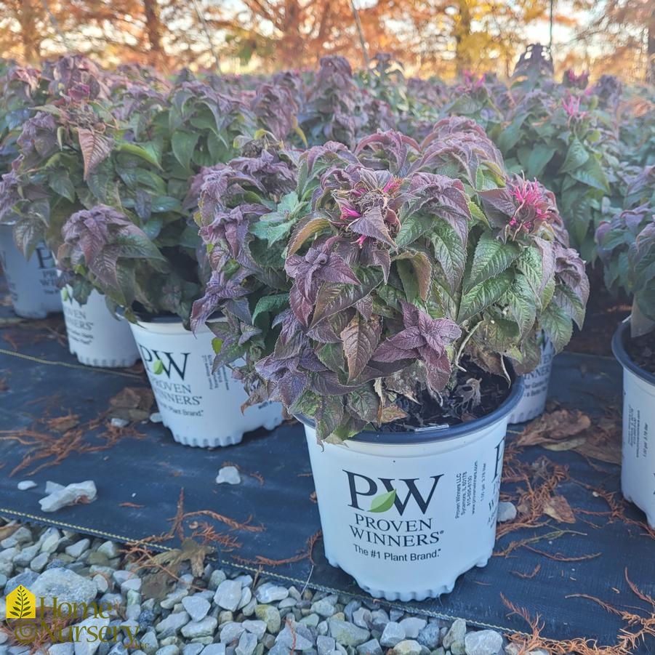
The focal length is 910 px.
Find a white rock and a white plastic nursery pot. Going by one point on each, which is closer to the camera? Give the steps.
White rock: pixel (69, 496), depth: about 102.3 cm
White plastic nursery pot: pixel (416, 508), depth: about 82.7 cm
Comparison: 82.7 < 102.3
Answer: white plastic nursery pot
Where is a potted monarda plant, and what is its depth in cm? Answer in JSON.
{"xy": [402, 339], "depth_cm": 72.5}
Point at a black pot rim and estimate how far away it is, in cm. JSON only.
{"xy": [436, 430], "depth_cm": 78.9}
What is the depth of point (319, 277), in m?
0.698
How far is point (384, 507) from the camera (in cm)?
82.2
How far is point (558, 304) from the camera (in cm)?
82.9
